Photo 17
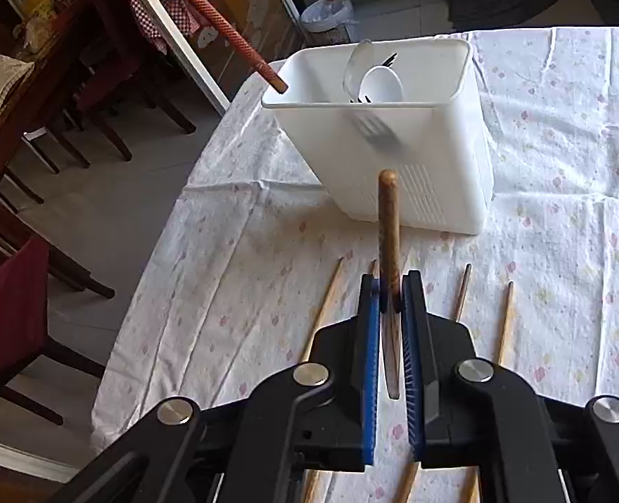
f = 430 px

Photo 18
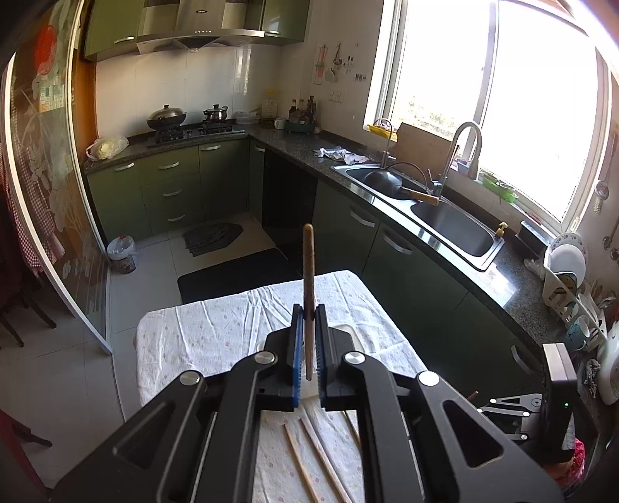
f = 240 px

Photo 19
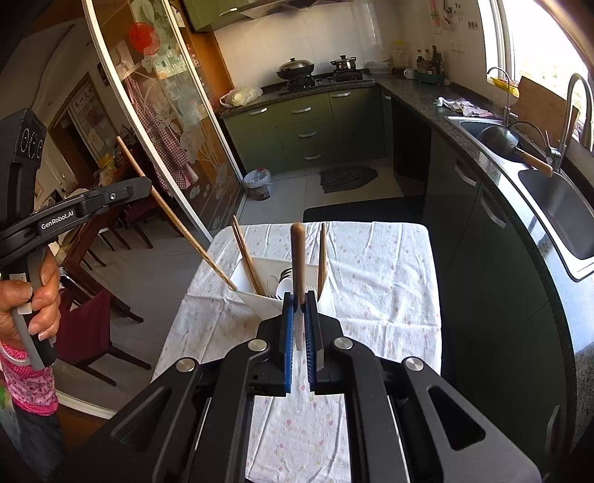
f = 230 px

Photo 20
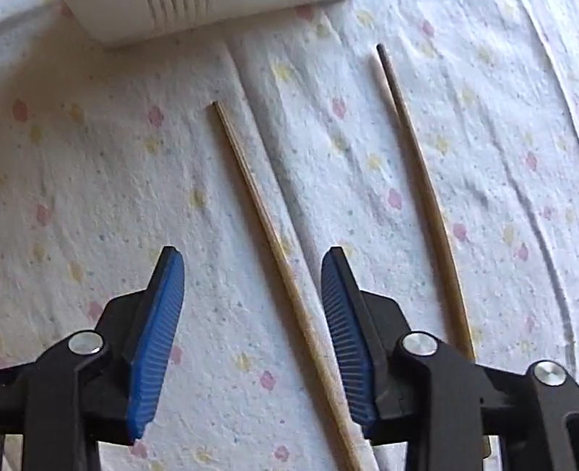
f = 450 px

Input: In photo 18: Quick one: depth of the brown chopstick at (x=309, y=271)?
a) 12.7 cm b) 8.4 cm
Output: a) 12.7 cm
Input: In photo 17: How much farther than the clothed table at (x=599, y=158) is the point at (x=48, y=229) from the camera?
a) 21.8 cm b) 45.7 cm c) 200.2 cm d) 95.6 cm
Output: c) 200.2 cm
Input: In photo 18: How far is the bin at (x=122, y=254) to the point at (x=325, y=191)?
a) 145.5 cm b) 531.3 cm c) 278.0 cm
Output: a) 145.5 cm
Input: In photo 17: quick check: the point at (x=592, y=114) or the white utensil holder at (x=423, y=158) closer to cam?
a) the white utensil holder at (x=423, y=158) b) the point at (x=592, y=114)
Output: a) the white utensil holder at (x=423, y=158)
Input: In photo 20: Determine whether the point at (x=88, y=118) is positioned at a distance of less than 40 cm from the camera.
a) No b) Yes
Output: b) Yes
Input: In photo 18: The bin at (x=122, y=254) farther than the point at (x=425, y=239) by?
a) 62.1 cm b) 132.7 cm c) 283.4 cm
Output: a) 62.1 cm
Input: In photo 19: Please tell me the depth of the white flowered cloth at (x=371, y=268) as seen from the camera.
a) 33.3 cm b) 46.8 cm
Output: b) 46.8 cm
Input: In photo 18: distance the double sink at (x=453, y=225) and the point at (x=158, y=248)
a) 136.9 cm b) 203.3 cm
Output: b) 203.3 cm
